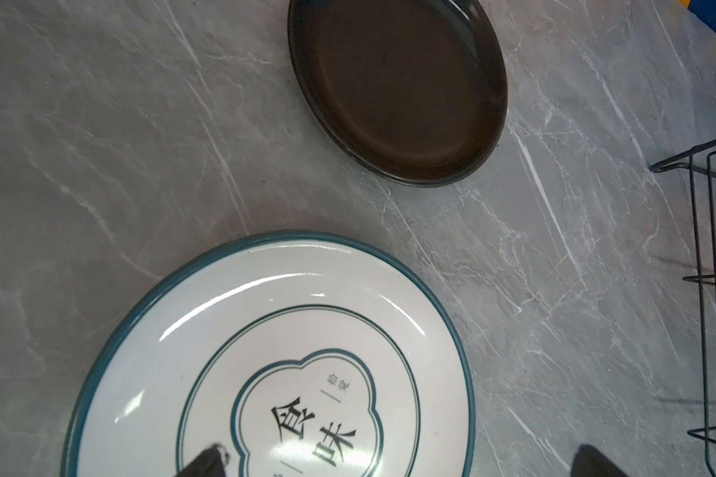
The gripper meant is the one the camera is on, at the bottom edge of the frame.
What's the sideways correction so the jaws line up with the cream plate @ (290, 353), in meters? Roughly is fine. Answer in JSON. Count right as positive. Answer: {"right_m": -0.05}
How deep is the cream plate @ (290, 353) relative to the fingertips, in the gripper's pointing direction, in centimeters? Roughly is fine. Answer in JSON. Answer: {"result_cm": 8}
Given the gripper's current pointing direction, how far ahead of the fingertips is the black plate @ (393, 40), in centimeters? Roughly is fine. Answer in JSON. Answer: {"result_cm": 22}
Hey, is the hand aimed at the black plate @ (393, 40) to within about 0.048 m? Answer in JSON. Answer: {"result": false}
